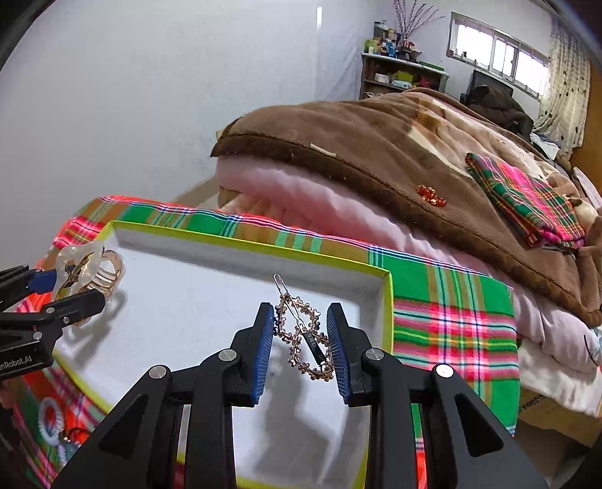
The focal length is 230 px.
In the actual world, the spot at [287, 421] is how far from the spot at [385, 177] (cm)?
31.0 cm
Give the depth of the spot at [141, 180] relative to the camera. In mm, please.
759 mm
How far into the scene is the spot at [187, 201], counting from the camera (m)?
1.006 m
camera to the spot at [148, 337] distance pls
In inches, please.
5.7 in
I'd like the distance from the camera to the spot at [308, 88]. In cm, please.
126.6 cm
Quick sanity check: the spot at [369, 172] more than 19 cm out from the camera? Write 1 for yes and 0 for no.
1
